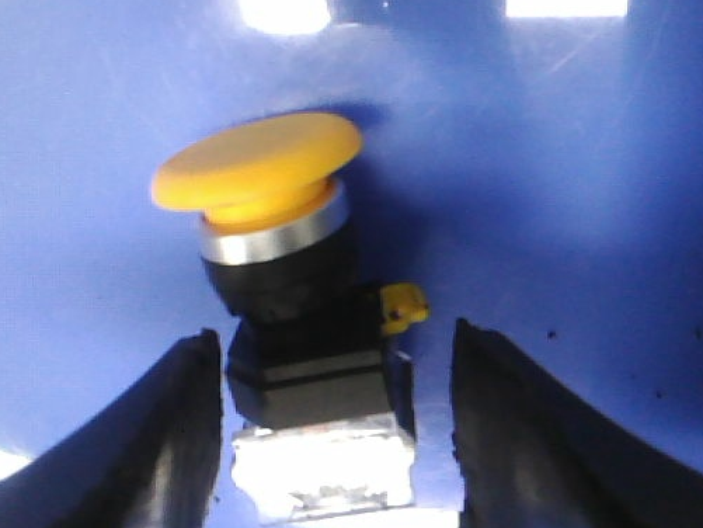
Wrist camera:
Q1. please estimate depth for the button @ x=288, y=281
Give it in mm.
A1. 113

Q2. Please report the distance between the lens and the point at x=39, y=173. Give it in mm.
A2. 141

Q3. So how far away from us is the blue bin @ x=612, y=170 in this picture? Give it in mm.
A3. 123

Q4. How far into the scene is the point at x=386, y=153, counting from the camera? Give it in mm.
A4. 128

